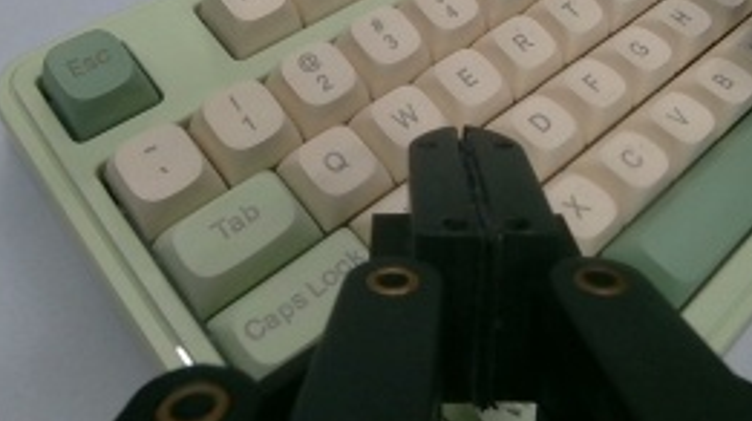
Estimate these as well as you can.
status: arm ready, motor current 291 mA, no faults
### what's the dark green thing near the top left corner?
an esc key

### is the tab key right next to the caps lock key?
yes, it is

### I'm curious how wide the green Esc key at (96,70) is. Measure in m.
Roughly 0.021 m.

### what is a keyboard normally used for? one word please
typing

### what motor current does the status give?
291 mA

